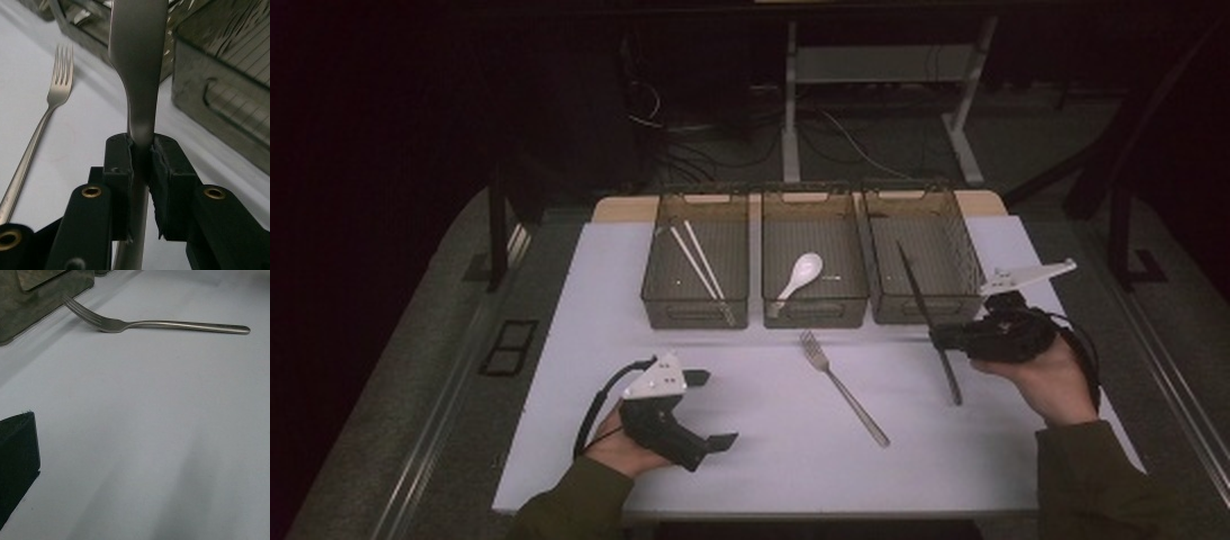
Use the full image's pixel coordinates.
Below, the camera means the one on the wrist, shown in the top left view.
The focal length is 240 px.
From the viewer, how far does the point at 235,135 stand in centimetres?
18.1

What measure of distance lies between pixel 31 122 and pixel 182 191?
196 millimetres

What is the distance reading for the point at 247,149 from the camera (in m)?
0.18

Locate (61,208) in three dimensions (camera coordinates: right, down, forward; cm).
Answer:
(-5.8, 5.8, 18.8)

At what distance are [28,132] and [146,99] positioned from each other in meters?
0.17

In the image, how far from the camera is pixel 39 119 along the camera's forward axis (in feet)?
0.76

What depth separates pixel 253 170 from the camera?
188 mm

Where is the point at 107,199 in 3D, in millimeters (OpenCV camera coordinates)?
(-8, 17, 66)

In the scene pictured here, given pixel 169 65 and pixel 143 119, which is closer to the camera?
pixel 143 119

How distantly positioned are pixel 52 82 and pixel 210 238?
0.762ft

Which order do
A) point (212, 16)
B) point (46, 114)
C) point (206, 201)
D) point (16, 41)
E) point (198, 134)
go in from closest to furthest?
point (206, 201), point (212, 16), point (198, 134), point (46, 114), point (16, 41)

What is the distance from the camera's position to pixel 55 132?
222mm

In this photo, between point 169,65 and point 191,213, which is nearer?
point 191,213

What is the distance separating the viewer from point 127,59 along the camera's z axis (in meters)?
0.08

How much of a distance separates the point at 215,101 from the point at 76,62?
149 mm

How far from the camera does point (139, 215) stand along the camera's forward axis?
0.313ft

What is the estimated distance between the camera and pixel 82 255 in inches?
1.86
